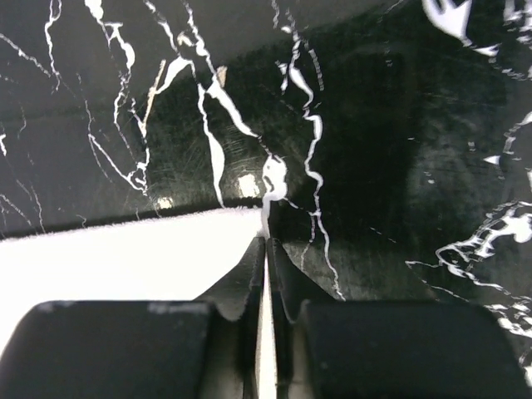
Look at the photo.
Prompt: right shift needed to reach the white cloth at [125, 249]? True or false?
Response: false

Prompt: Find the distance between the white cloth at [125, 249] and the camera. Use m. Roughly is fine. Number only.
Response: 0.18

